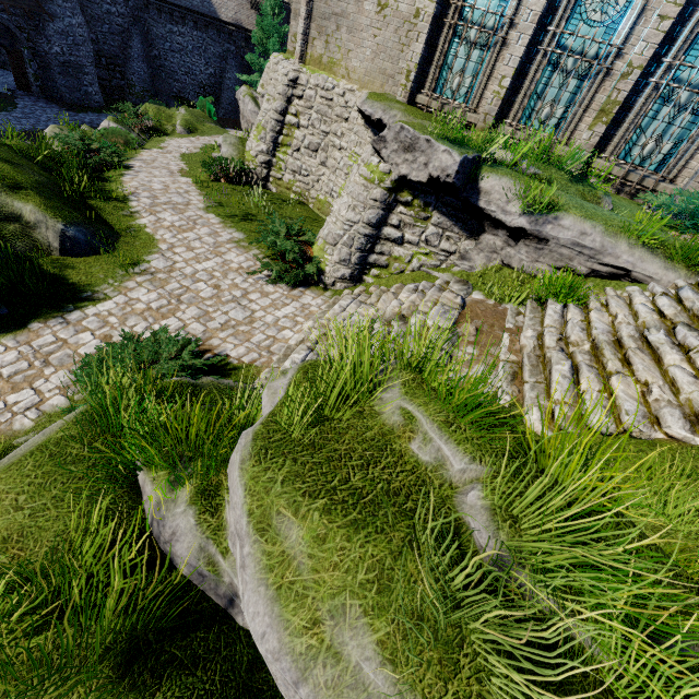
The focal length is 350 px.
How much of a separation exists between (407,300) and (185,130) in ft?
71.1

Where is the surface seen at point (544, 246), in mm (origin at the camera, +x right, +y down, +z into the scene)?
(4343, -2299, 7785)

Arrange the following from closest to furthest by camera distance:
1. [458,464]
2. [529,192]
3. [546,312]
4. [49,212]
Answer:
1. [458,464]
2. [546,312]
3. [529,192]
4. [49,212]

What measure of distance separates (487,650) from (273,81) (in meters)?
17.3

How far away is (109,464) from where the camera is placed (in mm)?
3379

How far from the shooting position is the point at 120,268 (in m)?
8.48

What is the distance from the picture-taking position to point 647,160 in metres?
9.93

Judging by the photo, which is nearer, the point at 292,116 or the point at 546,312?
the point at 546,312

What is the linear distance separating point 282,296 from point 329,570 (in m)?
7.89

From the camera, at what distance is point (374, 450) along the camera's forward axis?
8.67 feet

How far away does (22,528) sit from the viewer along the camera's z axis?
2.78 m

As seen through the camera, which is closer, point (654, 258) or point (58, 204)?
point (654, 258)

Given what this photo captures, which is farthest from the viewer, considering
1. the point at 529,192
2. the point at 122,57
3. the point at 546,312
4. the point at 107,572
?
the point at 122,57

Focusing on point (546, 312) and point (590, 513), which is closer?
point (590, 513)

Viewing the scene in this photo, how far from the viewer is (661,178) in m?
9.88

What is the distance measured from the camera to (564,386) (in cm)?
510

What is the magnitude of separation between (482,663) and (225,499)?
7.02 feet

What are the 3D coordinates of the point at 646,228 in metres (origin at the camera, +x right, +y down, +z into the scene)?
(6.32, -2.57, 7.45)

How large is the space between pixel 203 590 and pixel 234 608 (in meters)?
0.31

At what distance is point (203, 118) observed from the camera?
23312 millimetres

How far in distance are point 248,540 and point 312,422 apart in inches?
39.3

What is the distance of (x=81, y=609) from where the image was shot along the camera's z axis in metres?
2.48

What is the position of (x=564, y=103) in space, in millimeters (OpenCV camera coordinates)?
(6323, -7256, 10297)
